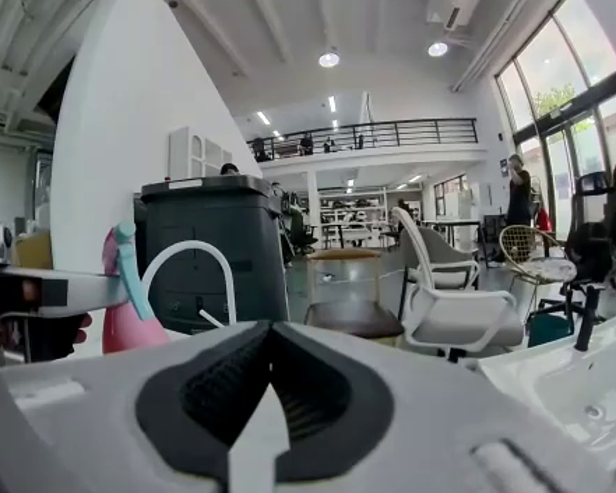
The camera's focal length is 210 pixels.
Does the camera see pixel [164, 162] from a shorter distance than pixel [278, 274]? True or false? False
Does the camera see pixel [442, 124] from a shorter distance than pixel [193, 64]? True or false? False
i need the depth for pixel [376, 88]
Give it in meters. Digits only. 4.86
